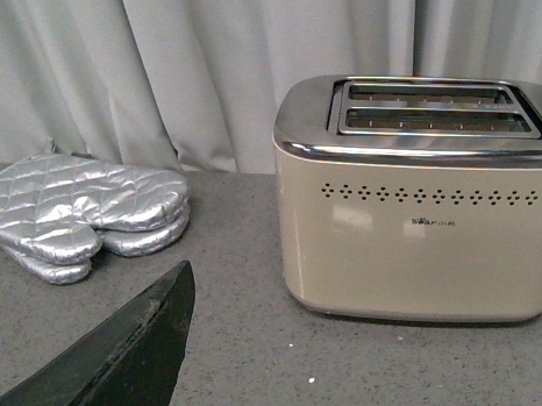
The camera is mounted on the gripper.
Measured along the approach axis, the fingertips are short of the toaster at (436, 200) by 20.4cm.
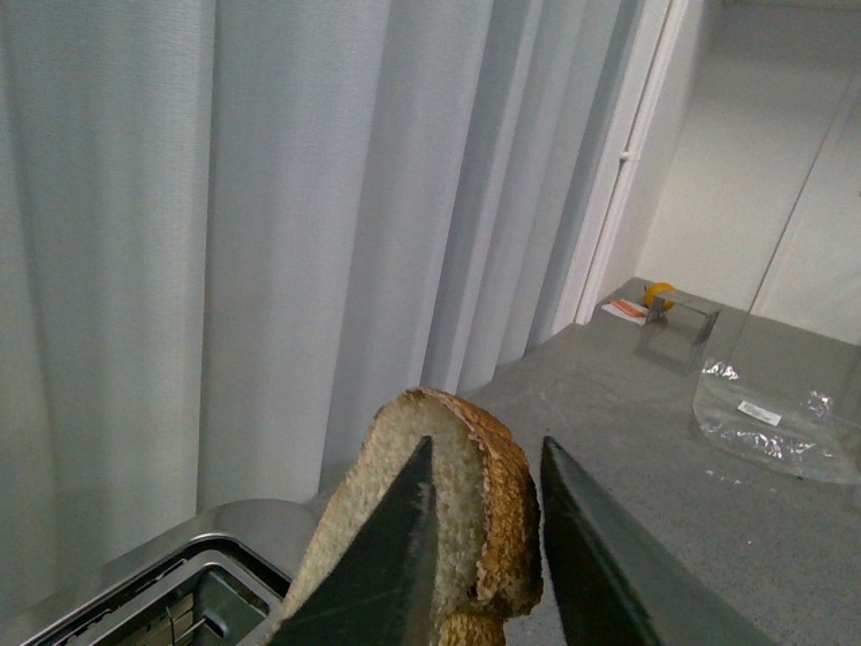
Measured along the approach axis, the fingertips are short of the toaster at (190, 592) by 6.5cm.
